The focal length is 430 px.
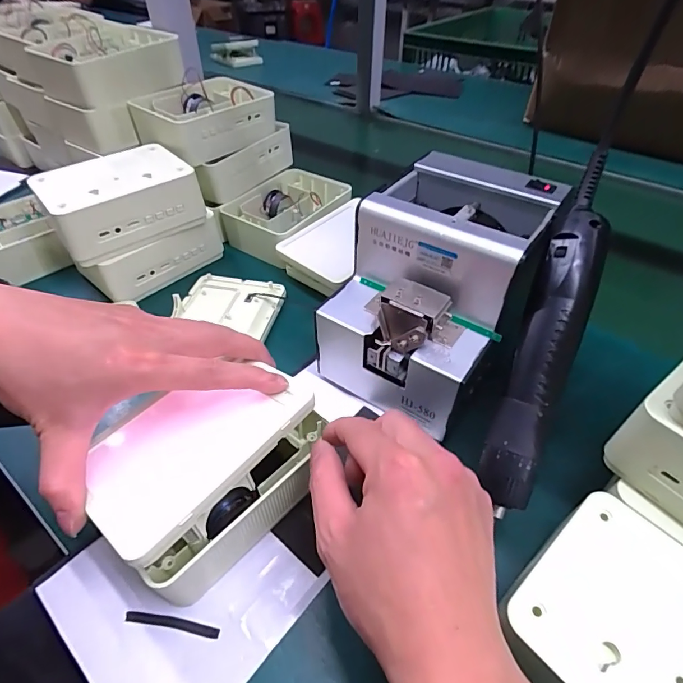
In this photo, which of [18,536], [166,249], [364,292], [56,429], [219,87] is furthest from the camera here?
[18,536]

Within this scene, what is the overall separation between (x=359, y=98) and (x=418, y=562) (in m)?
0.956

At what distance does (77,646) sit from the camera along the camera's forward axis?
25.1cm

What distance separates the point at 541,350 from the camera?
0.271 m

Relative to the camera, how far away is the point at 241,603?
0.266m

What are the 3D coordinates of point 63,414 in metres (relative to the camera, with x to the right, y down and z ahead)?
(-0.149, 0.039, 0.230)

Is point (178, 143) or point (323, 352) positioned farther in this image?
point (178, 143)

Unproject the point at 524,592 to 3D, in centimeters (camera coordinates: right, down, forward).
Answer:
(9.3, 12.8, 21.8)

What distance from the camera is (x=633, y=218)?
701 millimetres

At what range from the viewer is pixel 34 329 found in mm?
221

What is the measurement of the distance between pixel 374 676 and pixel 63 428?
0.219 metres

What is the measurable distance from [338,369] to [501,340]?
0.443 feet

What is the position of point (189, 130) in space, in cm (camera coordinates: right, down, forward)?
(-16.3, -22.5, 45.7)

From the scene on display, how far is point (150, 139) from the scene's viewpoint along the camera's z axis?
47.7cm

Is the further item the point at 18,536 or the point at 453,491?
the point at 18,536

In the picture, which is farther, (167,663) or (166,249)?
(166,249)

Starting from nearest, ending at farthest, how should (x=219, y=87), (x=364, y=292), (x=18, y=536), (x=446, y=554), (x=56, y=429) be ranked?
(x=446, y=554)
(x=56, y=429)
(x=364, y=292)
(x=219, y=87)
(x=18, y=536)

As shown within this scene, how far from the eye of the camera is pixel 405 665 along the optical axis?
0.544 ft

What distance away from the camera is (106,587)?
0.270 meters

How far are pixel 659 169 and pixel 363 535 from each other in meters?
0.796

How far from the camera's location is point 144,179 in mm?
421

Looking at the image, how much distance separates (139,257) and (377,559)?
0.388m

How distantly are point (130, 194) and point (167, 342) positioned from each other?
0.742ft
